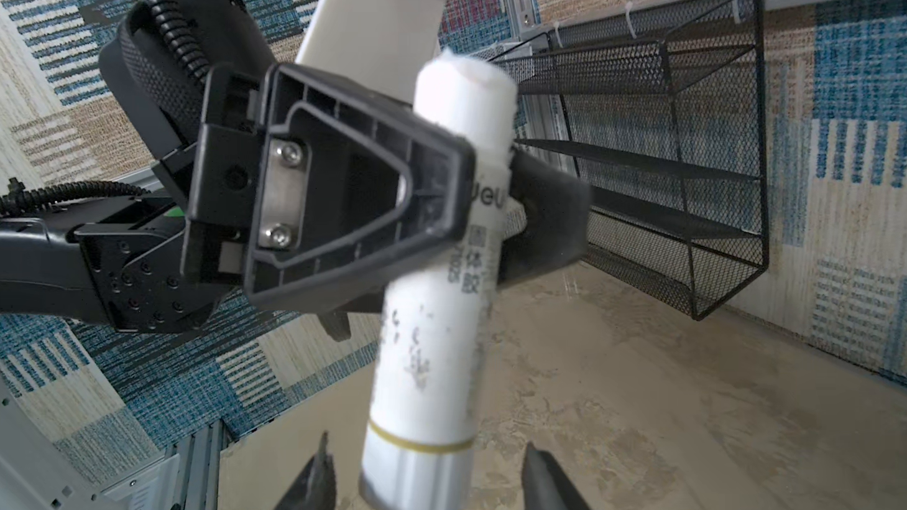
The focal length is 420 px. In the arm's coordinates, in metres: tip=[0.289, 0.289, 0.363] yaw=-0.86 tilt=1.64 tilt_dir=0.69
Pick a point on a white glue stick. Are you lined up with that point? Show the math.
White glue stick: pixel (423, 377)
Spot straight below the gripper: (426, 480)
Error right in the picture ~ 0.007 m
Error up in the picture ~ 0.001 m
Picture right, in the arm's axes = (cos(yaw), sin(yaw)) = (cos(-0.86), sin(-0.86)) = (0.652, -0.758)
Picture up, in the arm's axes = (-sin(yaw), cos(yaw)) = (0.758, 0.652)
Move = error right * picture right + error up * picture up = 0.007 * (0.652, -0.758) + 0.001 * (0.758, 0.652) = (0.005, -0.005) m
New position = tip + move = (0.289, 0.289) + (0.005, -0.005) = (0.294, 0.284) m
Distance to move = sqrt(0.005**2 + (-0.005)**2) = 0.007 m
Lined up (within 0.02 m)? 0.007 < 0.02, so yes
